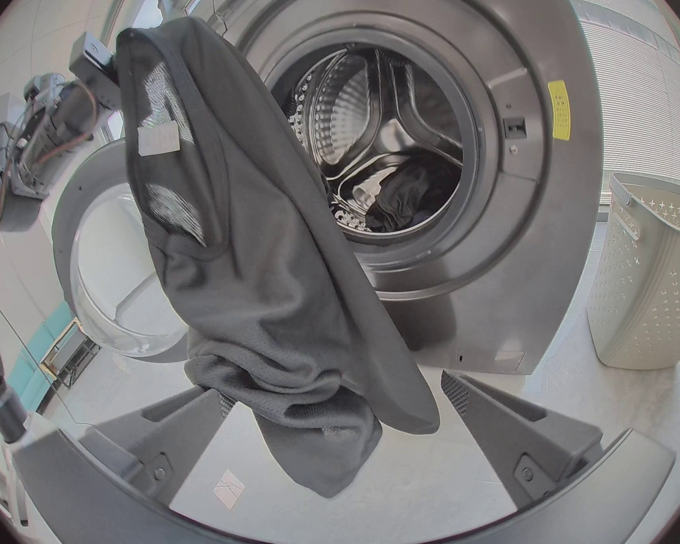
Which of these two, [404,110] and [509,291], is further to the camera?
[404,110]

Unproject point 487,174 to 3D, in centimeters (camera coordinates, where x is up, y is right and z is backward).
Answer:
(10.1, 15.3, -17.5)

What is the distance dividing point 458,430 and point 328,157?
744 millimetres

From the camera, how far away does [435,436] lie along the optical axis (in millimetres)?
325

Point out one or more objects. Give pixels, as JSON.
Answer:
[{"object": "garment", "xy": [275, 297]}]

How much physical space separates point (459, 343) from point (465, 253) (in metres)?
0.199

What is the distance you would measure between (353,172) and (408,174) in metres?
0.243

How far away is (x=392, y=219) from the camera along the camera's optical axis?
1.194ft

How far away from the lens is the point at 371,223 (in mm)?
451

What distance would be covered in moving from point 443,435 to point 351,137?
71.5cm

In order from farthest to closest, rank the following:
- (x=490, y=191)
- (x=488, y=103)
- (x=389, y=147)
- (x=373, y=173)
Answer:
(x=373, y=173), (x=389, y=147), (x=490, y=191), (x=488, y=103)

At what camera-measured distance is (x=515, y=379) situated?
334mm

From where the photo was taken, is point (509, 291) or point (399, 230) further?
point (399, 230)

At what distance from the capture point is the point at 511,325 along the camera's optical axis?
266mm

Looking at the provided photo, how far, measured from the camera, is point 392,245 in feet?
1.085

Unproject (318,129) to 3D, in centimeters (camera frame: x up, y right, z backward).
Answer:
(39.2, -5.8, -49.5)

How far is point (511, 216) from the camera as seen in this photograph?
0.186 meters

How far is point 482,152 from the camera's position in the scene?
0.164 m
